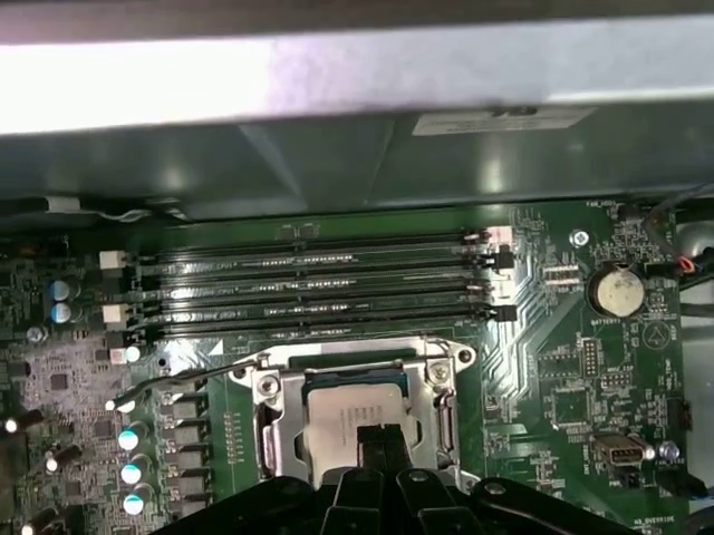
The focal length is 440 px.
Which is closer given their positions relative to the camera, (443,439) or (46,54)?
(46,54)

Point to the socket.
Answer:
(258, 383)

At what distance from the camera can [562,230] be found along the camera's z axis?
187 millimetres

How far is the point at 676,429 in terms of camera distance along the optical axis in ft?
0.622

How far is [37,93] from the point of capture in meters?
0.034

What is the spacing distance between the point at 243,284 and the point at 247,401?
4.9cm

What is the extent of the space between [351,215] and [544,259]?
84mm

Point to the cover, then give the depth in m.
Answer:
(293,419), 0.177 m

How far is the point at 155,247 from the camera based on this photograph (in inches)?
7.09

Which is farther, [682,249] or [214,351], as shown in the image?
[682,249]

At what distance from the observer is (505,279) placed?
17.1cm

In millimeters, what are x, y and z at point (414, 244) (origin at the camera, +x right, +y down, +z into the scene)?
(24, -11, 182)

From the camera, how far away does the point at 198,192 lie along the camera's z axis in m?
0.136

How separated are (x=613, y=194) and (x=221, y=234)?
163 millimetres

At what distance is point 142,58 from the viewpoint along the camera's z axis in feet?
0.112

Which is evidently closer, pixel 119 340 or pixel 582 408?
pixel 119 340

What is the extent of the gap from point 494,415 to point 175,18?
0.617 feet

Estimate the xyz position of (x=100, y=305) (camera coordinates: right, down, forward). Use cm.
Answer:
(-10.5, 1.4, 18.1)

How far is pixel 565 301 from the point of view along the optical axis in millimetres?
187
